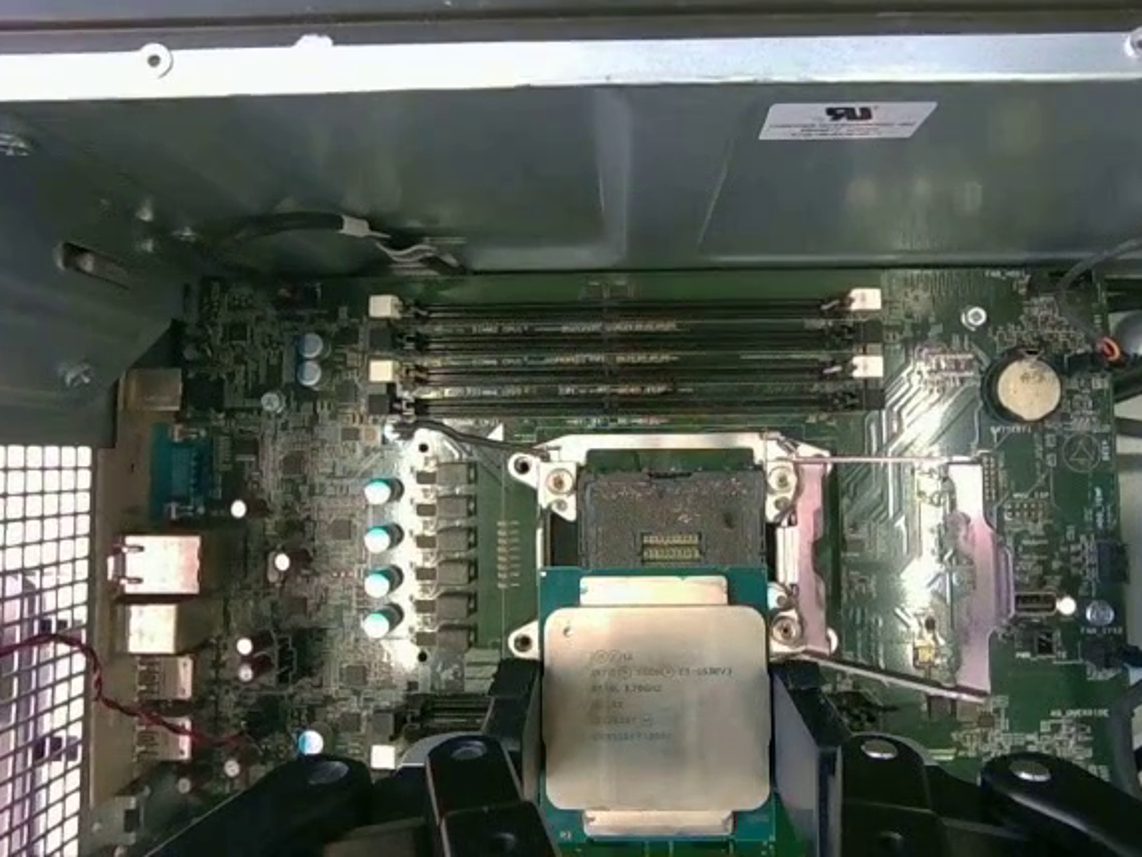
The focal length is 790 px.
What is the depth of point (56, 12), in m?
0.111
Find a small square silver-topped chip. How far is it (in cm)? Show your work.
Position in the image: (656, 692)
Edge pixels: (656, 606), (656, 810)
Apparent size = 810 − 606 = 204 px
Real size ≈ 3.9 cm
Depth = focal length × real size / apparent size = 790 × 3.9 / 204 = 15.1 cm
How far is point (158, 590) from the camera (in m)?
0.224
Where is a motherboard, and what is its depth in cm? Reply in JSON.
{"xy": [431, 477], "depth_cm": 25.2}
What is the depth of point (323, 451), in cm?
25.5
